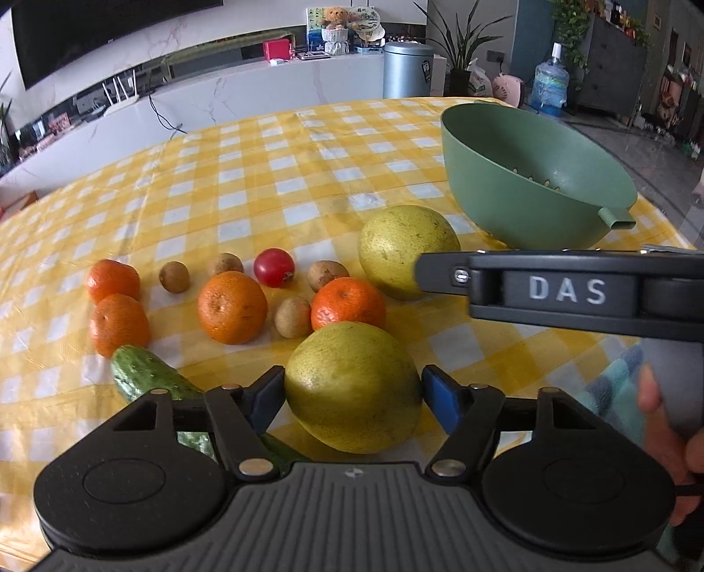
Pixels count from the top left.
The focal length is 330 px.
the red tomato width (real) (mm)	30
the large yellow-green pomelo grip opening (mm)	54
the large yellow-green pomelo camera depth (mm)	120
proximity winner the red tomato vs the cucumber	cucumber
